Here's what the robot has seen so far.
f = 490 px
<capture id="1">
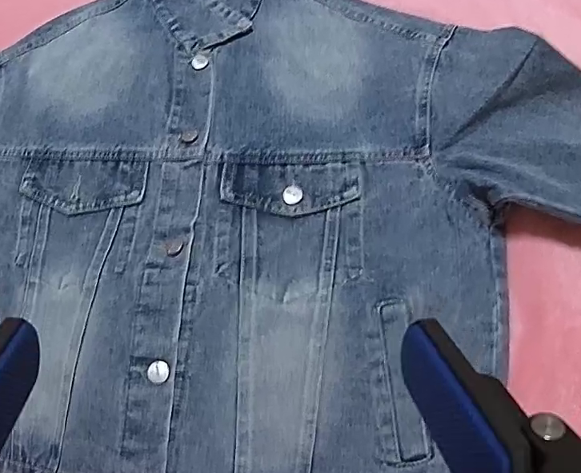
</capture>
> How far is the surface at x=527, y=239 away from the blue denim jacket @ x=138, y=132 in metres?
0.375 metres.
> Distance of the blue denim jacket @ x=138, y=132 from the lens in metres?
0.449 metres.
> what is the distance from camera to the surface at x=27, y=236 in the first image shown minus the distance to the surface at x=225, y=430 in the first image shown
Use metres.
0.061 metres.
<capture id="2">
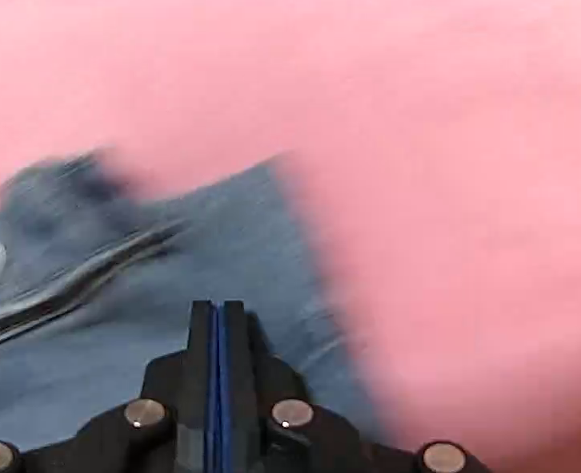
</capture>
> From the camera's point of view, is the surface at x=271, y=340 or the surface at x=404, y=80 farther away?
The surface at x=404, y=80.
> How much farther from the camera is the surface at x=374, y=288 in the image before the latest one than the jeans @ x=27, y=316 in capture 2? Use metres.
0.269 metres.
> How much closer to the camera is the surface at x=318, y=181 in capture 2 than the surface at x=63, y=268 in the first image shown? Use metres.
0.266 metres.
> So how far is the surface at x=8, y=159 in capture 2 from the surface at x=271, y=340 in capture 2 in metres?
0.140 metres.
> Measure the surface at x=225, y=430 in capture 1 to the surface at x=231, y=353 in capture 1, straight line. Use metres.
0.060 metres.
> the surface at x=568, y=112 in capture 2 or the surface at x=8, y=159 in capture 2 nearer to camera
The surface at x=568, y=112 in capture 2.
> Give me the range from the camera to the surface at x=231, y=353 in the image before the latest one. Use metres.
0.372 metres.
